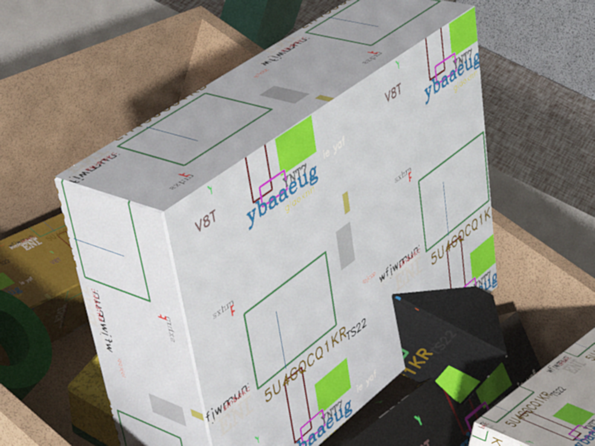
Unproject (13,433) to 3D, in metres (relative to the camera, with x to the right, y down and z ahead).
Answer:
(-0.108, 0.080, 0.569)

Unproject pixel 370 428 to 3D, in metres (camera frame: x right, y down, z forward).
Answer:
(0.032, 0.090, 0.653)

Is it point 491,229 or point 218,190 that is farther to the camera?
point 491,229

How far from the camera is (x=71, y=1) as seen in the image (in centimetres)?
103.9

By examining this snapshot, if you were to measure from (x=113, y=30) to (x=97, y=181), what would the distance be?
0.478 meters

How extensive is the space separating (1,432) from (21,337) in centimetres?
13.3

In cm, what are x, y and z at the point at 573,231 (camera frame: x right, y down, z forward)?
(18.3, 0.6, 99.4)

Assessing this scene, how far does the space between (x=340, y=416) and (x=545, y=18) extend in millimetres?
1819

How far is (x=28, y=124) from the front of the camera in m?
0.759

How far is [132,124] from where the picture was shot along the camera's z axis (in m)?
0.842

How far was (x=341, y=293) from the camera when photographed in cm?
63.3

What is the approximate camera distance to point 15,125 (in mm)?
751

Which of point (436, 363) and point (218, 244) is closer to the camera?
point (218, 244)

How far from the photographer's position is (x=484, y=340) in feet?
2.230

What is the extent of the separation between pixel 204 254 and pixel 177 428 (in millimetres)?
82

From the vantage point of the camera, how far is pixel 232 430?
0.597 metres

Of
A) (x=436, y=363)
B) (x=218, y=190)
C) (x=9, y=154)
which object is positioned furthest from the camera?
(x=9, y=154)

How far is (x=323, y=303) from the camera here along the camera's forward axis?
24.58 inches

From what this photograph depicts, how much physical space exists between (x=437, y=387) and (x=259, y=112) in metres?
0.172

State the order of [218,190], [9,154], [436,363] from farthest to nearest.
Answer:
[9,154] > [436,363] > [218,190]

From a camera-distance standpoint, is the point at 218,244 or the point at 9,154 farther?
the point at 9,154

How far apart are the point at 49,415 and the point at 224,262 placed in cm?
20.6

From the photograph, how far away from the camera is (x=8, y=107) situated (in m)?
0.736
